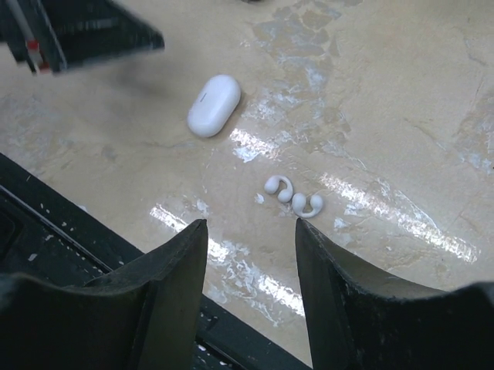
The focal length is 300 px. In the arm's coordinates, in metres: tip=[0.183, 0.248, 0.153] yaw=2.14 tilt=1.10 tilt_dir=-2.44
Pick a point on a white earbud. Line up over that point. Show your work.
White earbud: pixel (299, 200)
Spot straight below the gripper: (287, 239)
Gap right in the picture ≈ 0.013 m
Gap up in the picture ≈ 0.033 m
Picture right, in the arm's axes = (cos(yaw), sin(yaw)) = (cos(2.14), sin(2.14)) = (-0.539, 0.842)
Picture up, in the arm's axes = (-sin(yaw), cos(yaw)) = (-0.842, -0.539)
Move = gap right * picture right + gap up * picture up = 0.013 * (-0.539, 0.842) + 0.033 * (-0.842, -0.539) = (-0.035, -0.007) m
Target = tip + move = (0.183, 0.248) + (-0.035, -0.007) = (0.148, 0.241) m
Distance to move = sqrt((-0.035)^2 + (-0.007)^2) = 0.036 m
Already lined up (within 0.02 m)? 0.036 >= 0.02, so no
